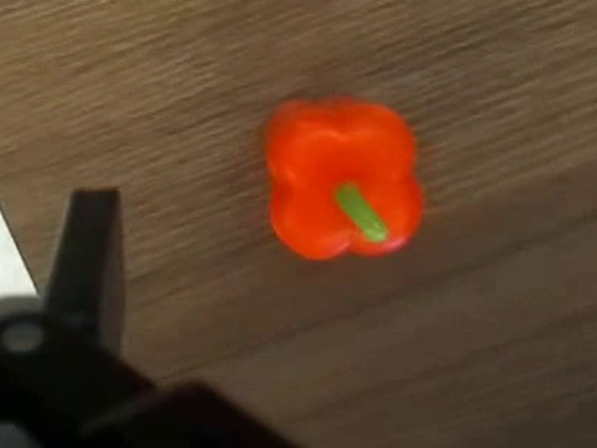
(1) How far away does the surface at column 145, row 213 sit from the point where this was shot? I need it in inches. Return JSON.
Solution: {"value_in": 15.2}
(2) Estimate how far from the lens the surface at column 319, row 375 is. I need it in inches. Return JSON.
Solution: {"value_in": 16.4}
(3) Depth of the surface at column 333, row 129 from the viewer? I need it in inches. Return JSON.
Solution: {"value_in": 13.0}
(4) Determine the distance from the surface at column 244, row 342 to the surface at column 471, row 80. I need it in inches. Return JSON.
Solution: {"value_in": 5.1}
